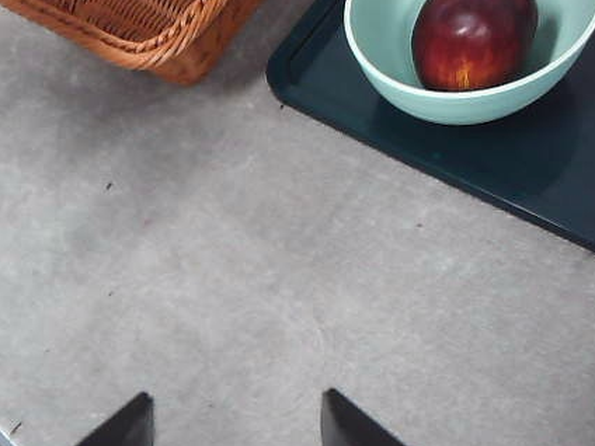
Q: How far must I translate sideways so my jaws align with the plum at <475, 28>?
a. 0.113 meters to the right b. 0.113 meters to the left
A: a
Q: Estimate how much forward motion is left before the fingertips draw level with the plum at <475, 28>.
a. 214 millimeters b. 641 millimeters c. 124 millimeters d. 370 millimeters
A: a
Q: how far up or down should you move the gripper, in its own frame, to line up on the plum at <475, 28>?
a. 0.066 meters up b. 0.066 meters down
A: a
